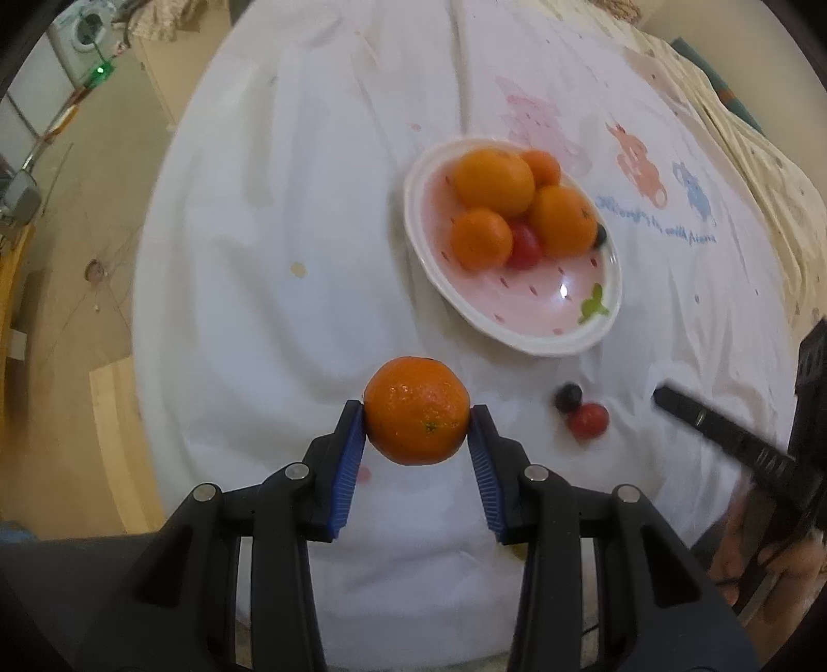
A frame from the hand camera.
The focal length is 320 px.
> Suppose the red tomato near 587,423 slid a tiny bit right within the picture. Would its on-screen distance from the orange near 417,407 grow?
Yes.
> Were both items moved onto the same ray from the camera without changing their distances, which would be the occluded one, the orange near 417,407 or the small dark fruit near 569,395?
The small dark fruit.
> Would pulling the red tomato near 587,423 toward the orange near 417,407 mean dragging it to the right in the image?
No.
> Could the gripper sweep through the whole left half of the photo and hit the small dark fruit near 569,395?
No.
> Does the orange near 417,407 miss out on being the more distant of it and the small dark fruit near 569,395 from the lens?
Yes.
